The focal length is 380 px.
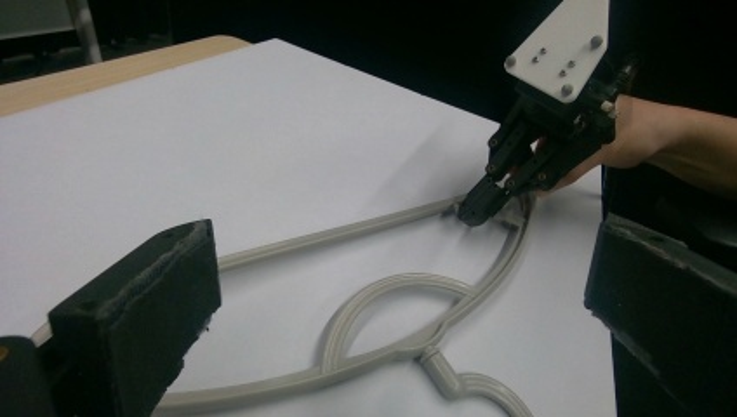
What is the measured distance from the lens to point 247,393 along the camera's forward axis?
0.613 feet

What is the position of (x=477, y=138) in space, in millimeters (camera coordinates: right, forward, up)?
(138, 471, 87)

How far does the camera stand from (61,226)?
241 mm

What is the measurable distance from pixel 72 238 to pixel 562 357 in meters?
0.325

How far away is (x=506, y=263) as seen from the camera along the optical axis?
0.992 feet

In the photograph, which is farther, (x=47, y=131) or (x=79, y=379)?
(x=47, y=131)

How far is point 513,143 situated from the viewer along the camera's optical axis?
11.61 inches

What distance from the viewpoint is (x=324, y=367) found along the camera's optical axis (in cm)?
20.7

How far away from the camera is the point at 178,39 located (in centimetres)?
143.7

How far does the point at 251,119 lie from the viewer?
390mm

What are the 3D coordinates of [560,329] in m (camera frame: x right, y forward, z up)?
(0.136, 0.263, -0.086)

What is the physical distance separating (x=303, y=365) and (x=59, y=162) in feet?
0.807

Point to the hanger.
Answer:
[409,296]

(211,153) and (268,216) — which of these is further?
(211,153)

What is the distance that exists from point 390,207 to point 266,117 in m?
0.176

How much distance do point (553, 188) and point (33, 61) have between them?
224.3 centimetres

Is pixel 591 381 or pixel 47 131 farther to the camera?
pixel 47 131

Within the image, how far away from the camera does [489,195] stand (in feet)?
0.965
